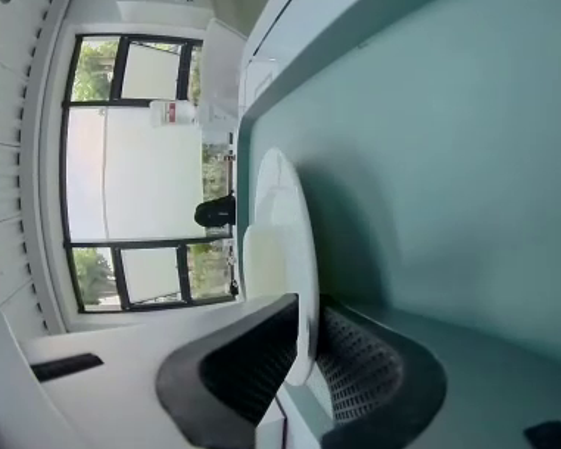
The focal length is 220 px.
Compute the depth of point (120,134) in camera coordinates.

Roughly 2312 mm from the viewpoint.

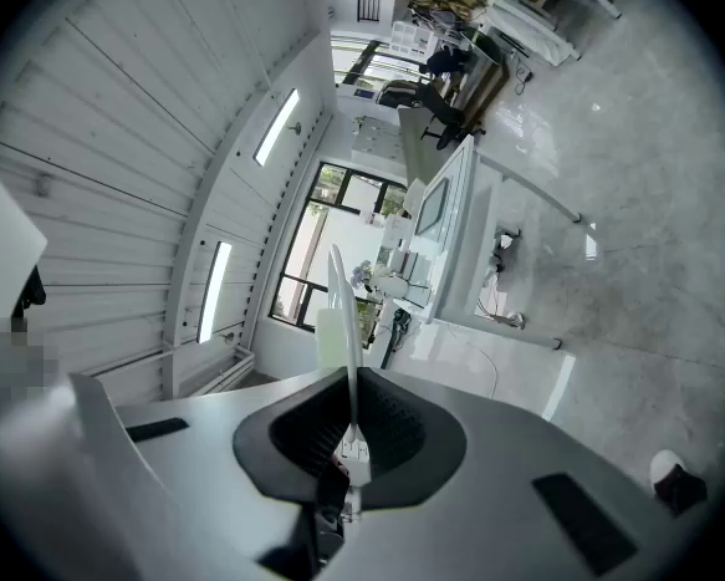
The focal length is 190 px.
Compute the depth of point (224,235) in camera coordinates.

Roughly 2144 mm from the viewpoint.

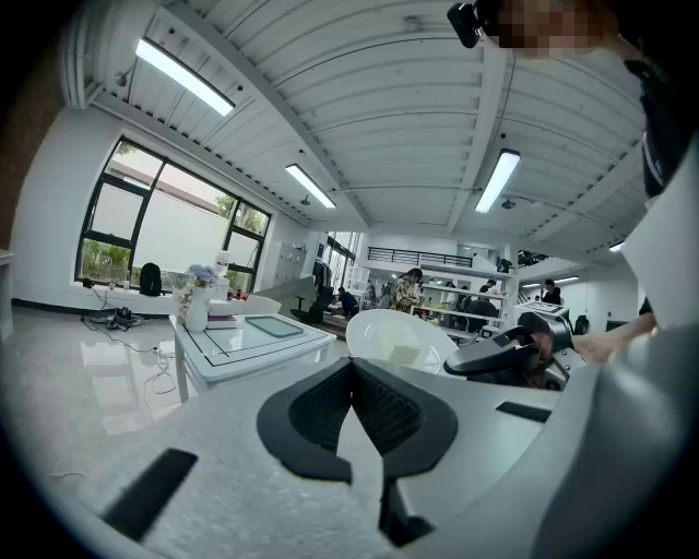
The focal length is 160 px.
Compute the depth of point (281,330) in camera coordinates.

Roughly 913 mm from the viewpoint.

